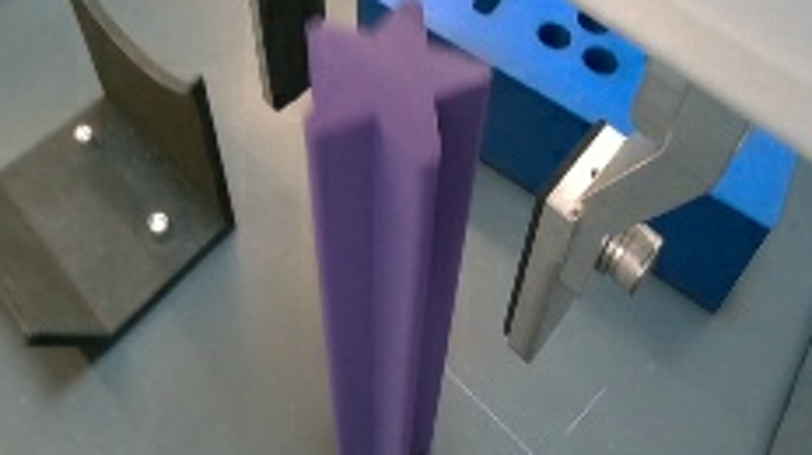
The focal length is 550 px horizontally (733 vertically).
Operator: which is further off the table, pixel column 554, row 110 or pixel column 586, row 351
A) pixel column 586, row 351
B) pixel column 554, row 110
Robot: B)
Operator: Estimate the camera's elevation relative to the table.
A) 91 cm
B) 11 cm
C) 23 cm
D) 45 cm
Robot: C)
